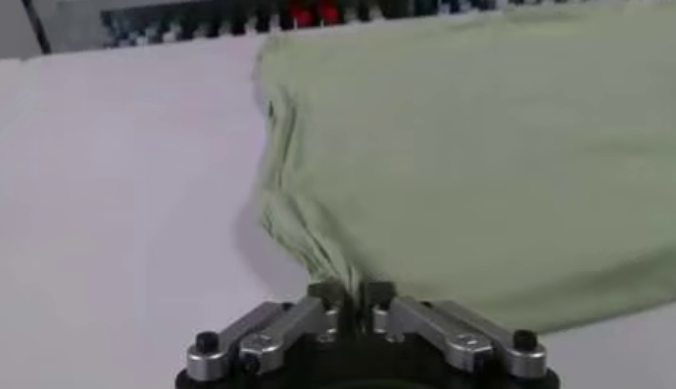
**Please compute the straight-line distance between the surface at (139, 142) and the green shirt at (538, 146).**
13.2 inches.

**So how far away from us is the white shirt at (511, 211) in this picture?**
No white shirt visible.

